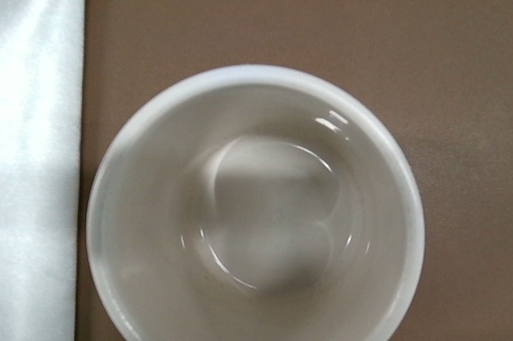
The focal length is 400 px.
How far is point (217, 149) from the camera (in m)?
0.181
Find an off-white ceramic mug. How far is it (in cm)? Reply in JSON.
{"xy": [256, 226], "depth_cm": 19.2}
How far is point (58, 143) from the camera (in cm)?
19.7
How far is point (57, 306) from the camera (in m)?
0.206
